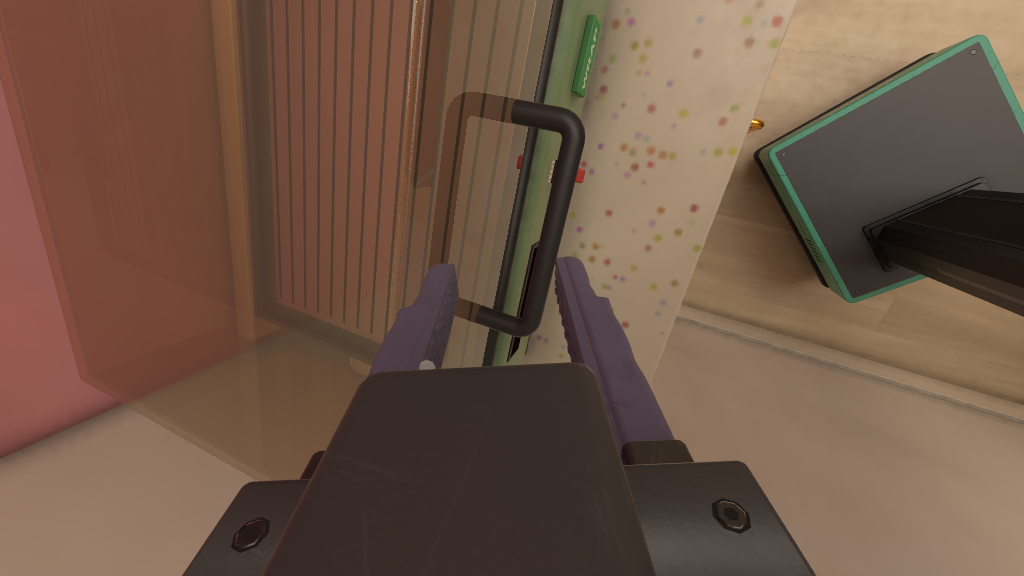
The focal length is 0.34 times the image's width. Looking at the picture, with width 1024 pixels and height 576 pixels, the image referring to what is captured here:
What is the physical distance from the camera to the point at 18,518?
14.82 inches

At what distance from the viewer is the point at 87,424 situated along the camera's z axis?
0.48 meters

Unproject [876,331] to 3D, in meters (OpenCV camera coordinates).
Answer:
(1.090, 0.130, 1.146)

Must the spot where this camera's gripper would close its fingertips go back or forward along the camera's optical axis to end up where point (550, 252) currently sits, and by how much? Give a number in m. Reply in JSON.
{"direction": "forward", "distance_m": 0.113}

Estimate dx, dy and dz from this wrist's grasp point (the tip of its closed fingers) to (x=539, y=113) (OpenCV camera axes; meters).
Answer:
(0.021, -0.112, 0.087)

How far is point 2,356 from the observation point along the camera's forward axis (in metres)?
0.40

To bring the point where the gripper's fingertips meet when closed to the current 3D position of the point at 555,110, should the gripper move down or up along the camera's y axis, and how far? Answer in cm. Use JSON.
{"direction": "up", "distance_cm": 11.3}

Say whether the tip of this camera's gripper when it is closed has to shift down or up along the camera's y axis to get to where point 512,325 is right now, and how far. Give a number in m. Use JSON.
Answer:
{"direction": "down", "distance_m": 0.035}

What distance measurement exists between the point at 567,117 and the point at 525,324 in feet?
0.50

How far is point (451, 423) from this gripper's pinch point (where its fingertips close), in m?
0.13

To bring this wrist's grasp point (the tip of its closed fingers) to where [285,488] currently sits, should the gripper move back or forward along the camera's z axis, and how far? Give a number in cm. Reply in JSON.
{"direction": "back", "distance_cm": 10.8}

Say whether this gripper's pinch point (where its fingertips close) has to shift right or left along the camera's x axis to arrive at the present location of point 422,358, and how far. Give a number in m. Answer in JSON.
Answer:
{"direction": "left", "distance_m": 0.022}

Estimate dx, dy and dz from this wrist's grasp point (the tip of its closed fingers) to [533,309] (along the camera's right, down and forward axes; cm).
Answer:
(1.9, 2.1, 13.0)

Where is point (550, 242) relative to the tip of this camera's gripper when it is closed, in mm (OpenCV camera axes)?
(31, -29, 110)

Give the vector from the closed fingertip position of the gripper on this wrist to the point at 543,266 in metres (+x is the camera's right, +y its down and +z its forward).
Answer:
(0.026, -0.011, 0.117)

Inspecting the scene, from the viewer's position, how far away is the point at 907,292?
43.06 inches

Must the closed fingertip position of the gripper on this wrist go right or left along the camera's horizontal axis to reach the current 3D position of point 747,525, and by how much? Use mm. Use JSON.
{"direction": "right", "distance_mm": 34}

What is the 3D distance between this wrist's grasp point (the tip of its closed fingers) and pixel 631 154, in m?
0.32
